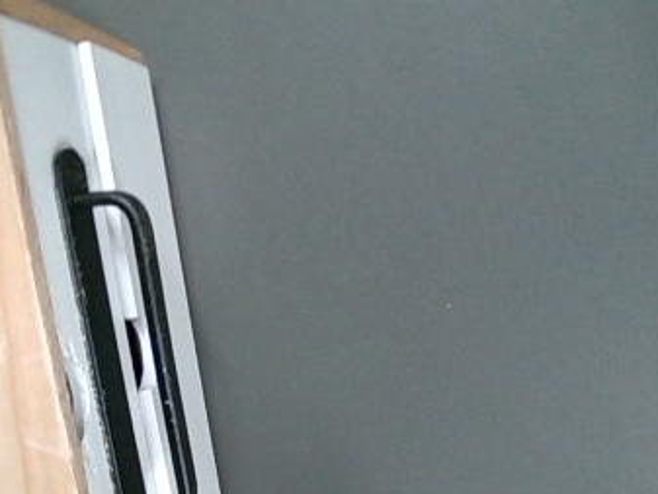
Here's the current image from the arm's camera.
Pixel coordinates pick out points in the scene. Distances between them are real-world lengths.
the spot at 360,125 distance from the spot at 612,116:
155mm
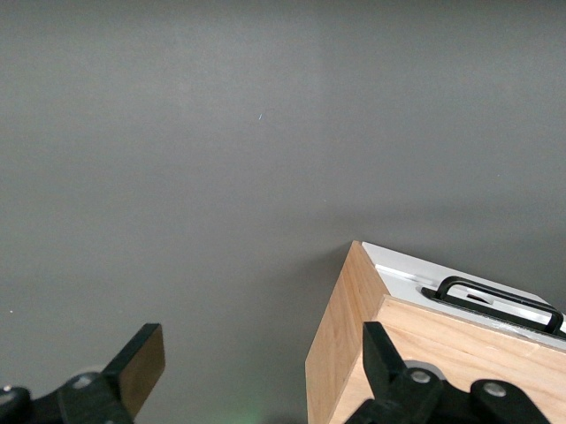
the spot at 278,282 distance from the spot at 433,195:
302mm
